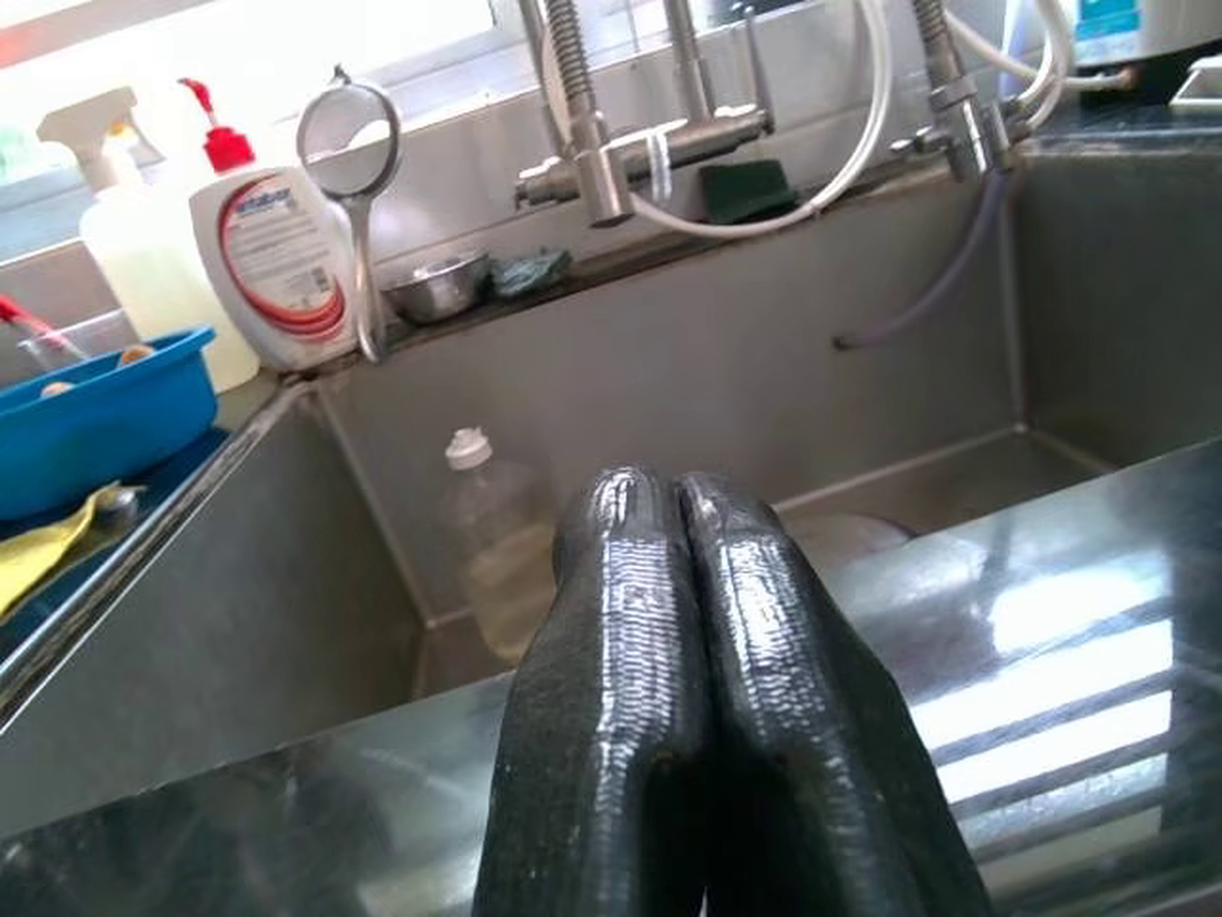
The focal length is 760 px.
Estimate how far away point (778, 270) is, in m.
0.554
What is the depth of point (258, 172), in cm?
50.1
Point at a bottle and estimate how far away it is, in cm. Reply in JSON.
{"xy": [138, 237], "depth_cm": 51.5}
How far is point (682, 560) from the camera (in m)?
0.073
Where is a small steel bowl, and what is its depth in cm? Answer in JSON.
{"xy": [443, 287], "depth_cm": 53.8}
